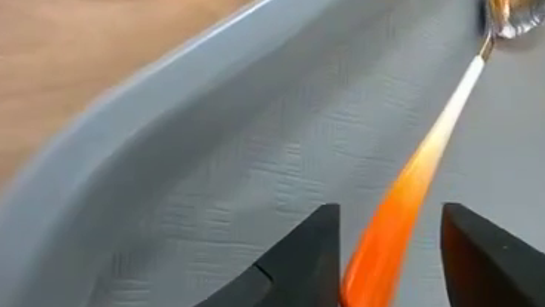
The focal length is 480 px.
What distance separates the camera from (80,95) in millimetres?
103

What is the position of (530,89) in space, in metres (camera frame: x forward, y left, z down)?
(0.182, -0.106, -0.026)

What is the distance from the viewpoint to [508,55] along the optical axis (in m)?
0.18

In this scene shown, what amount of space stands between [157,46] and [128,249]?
44 mm

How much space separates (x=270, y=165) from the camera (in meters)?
0.12

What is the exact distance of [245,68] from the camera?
11.1 centimetres

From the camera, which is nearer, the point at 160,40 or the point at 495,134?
the point at 160,40

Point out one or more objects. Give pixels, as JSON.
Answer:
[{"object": "orange handle", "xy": [397, 229]}]

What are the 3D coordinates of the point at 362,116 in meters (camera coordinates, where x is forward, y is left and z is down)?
(0.137, -0.026, -0.011)

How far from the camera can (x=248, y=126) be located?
0.12 metres

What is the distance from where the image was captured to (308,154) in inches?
4.99

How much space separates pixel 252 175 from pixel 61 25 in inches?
1.99

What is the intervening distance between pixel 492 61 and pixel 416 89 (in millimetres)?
45

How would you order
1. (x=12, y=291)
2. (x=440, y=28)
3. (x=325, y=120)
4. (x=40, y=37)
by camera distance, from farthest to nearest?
(x=440, y=28)
(x=325, y=120)
(x=40, y=37)
(x=12, y=291)

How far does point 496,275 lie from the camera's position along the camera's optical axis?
7.1cm

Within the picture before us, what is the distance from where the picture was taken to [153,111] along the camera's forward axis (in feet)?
0.29

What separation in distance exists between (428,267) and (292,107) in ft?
0.23
